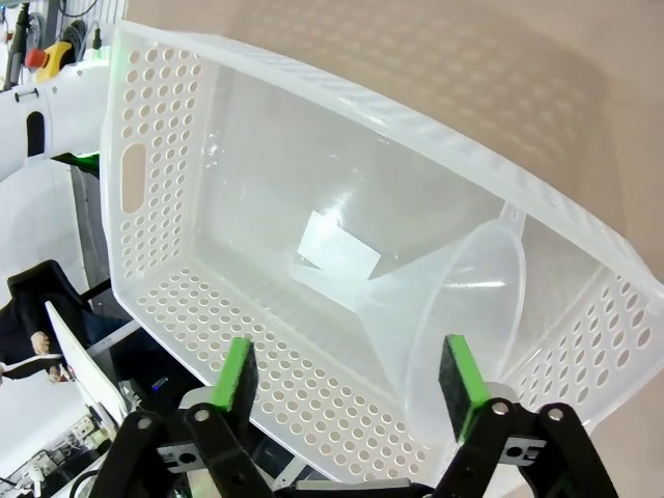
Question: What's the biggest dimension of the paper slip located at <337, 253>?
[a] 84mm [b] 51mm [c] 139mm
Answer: b

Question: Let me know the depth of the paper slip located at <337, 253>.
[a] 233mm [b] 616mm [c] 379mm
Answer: a

